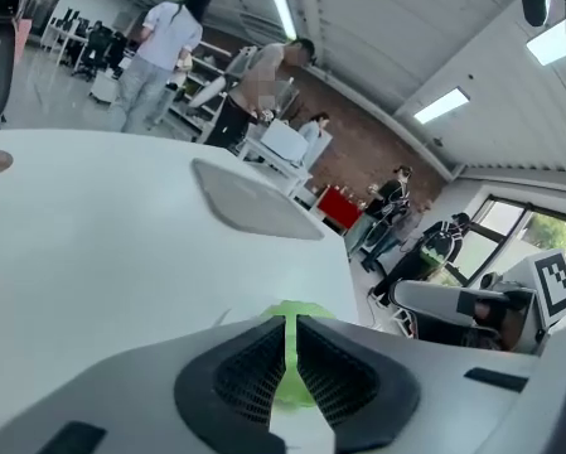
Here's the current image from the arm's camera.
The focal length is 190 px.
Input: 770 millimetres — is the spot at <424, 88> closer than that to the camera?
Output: No.
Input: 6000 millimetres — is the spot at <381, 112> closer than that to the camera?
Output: Yes.
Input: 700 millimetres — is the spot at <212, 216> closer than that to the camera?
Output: Yes.
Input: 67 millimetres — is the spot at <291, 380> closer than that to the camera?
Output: No.
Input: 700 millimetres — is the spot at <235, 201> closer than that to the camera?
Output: Yes.
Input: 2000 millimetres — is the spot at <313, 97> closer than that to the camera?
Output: No.
